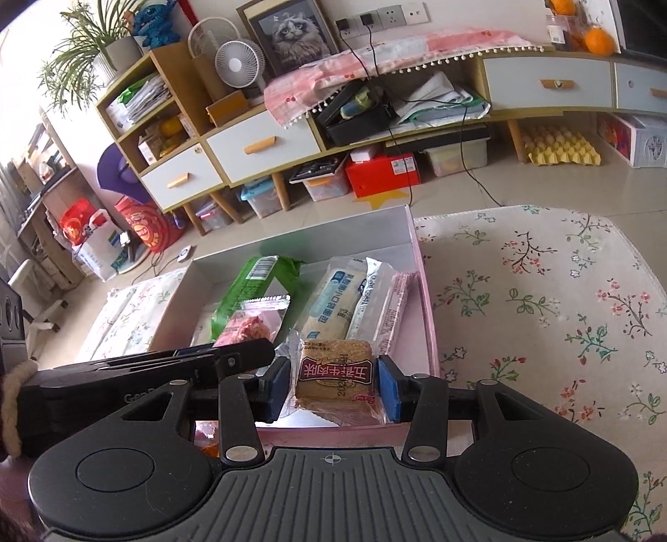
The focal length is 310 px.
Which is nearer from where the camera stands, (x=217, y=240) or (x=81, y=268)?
(x=217, y=240)

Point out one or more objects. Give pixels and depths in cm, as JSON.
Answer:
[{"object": "brown biscuit packet", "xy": [334, 373], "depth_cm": 13.0}, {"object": "floral cloth", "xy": [542, 292], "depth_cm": 20.9}, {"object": "box", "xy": [425, 300], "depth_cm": 19.4}]

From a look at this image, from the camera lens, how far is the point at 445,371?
0.659ft

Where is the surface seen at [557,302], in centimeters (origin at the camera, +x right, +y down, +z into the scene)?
(17.4, 1.1, 19.7)

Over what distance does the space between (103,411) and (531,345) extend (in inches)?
9.71

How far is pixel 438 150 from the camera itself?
879 millimetres

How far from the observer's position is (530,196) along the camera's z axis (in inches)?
29.42

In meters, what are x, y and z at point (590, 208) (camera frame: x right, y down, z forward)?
(0.719, -0.222, 0.631)

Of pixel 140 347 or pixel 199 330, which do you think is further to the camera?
pixel 140 347

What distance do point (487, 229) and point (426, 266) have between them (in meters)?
0.08

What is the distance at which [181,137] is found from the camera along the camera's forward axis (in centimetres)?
106.3

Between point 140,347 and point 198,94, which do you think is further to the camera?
point 198,94

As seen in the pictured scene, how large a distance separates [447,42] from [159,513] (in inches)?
39.96

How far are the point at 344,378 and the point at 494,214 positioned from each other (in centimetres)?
25.7

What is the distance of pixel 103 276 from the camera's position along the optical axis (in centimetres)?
153.2

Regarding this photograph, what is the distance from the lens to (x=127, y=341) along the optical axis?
36.6cm

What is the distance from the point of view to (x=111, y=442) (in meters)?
0.05

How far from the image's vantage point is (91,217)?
4.262 ft
